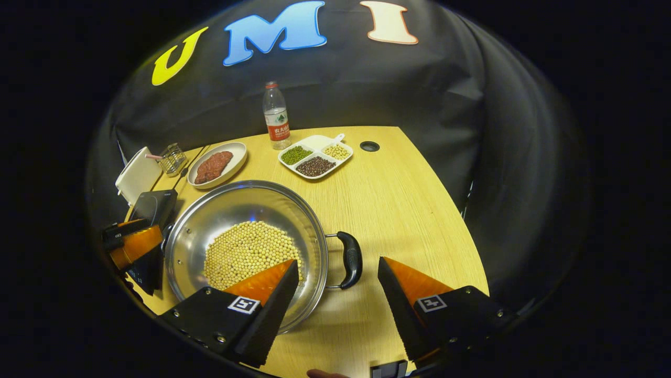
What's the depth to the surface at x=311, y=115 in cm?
50.9
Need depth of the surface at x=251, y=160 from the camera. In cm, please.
43.5
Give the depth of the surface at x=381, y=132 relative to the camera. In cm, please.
50.8
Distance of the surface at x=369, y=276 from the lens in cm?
20.5
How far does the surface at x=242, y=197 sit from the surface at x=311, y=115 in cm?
40.5
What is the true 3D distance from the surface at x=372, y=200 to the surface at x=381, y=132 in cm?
32.5
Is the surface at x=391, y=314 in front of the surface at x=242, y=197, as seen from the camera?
Yes.
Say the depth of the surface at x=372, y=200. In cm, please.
30.7
